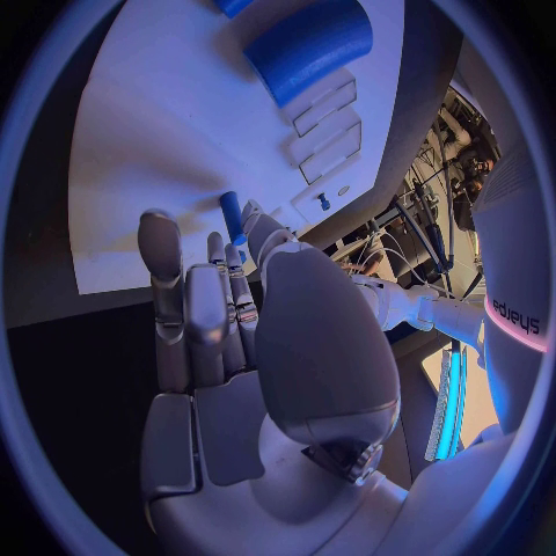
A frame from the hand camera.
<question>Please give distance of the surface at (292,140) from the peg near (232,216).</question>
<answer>7.8 cm</answer>
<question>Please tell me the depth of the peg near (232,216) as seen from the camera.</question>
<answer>12.6 cm</answer>
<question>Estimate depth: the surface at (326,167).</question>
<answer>14.5 cm</answer>
